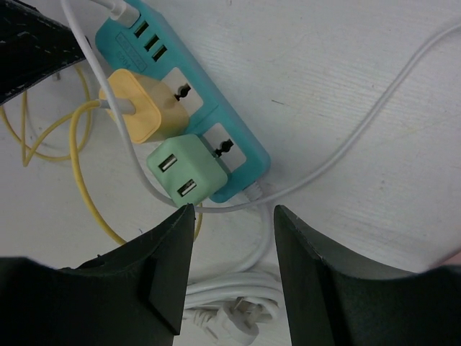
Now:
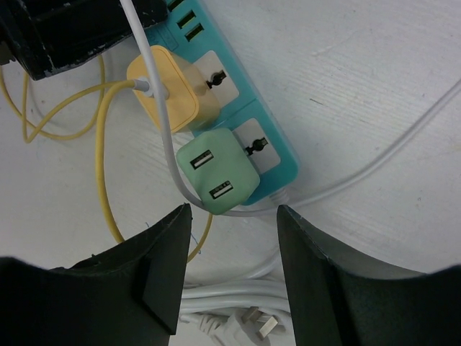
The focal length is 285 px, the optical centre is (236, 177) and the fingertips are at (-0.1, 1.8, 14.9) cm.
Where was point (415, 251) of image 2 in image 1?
[385, 232]
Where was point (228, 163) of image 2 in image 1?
[191, 164]
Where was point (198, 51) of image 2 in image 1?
[164, 69]
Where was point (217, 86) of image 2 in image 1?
[184, 98]
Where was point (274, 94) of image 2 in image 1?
[239, 100]
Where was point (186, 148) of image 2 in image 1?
[154, 154]
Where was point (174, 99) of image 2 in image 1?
[140, 113]
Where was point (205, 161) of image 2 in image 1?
[171, 164]
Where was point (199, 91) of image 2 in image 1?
[169, 104]
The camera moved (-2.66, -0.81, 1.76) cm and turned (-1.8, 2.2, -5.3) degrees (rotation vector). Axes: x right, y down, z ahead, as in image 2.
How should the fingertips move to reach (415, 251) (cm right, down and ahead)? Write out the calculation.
Match in image 1: (385, 232)
Lens distortion: small
Without the rotation = (385, 232) rotated by (1.8, -2.2, 5.3) degrees = (365, 235)
Shift in x = 365 - 415 = -50 px
Pixels from centre = 365 - 236 = 129 px
Depth = (focal length * move right - pixels from centre * move ahead) / shift = (285 * (-2.66) - 129 * 1.76) / (-50) = (-758.1 - 227.04) / (-50) = -985.14 / (-50) = 19.7 cm
Right of the camera ≈ 12.6 cm
Down from the camera ≈ 5.2 cm
From the fingertips = (right, down, depth) - fingertips = (12.6, 5.2, 19.7) - (-0.1, 1.8, 14.9) = (12.7, 3.4, 4.8) cm
Between the fingers? no
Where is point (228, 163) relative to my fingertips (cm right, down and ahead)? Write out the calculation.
Match in image 1: (191, 164)
Lens distortion: small
Without the rotation = (191, 164) rotated by (1.8, -2.2, 5.3) degrees = (181, 150)
Shift in x = 181 - 228 = -47 px
Pixels from centre = 181 - 236 = -55 px
Depth = (focal length * move right - pixels from centre * move ahead) / shift = (285 * (-2.66) - (-55) * 1.76) / (-47) = (-758.1 - (-96.8)) / (-47) = -661.3 / (-47) = 14.1 cm
Right of the camera = (x - centre x) * depth / focal length = (228 - 236) * 14.1 / 285 = -0.4 cm
Down from the camera = (y - centre y) * depth / focal length = (163 - 177) * 14.1 / 285 = -0.7 cm
From the fingertips = (right, down, depth) - fingertips = (-0.4, -0.7, 14.1) - (-0.1, 1.8, 14.9) = (-0.3, -2.5, -0.8) cm
Between the fingers? no
